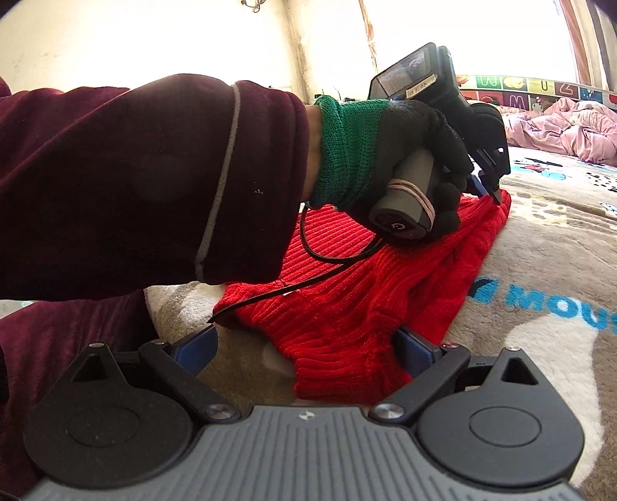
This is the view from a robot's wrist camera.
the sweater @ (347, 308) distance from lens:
19 centimeters
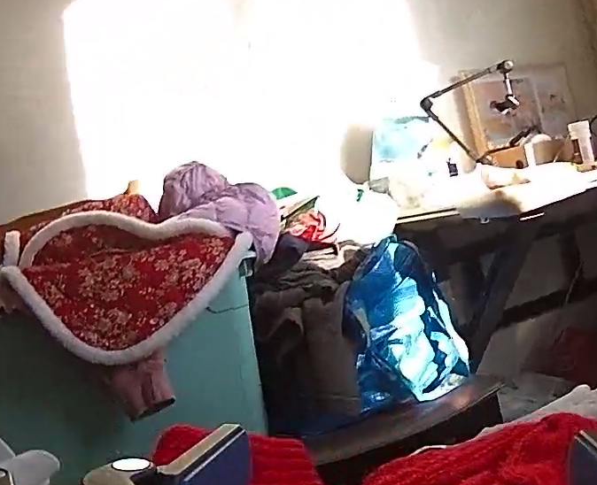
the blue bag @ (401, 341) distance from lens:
106 centimeters
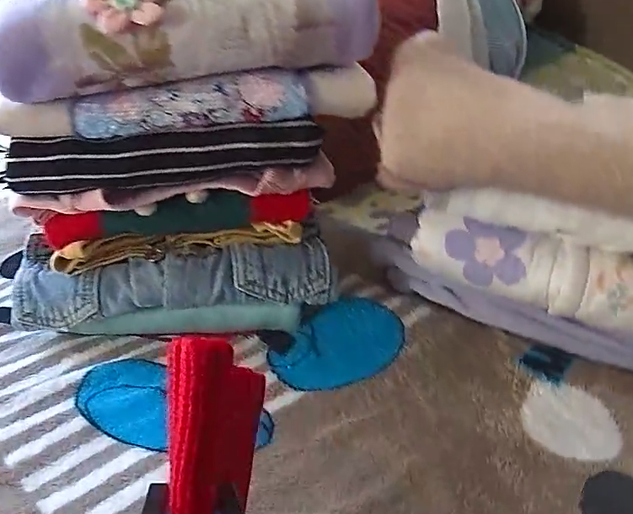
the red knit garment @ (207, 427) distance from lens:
13 centimeters
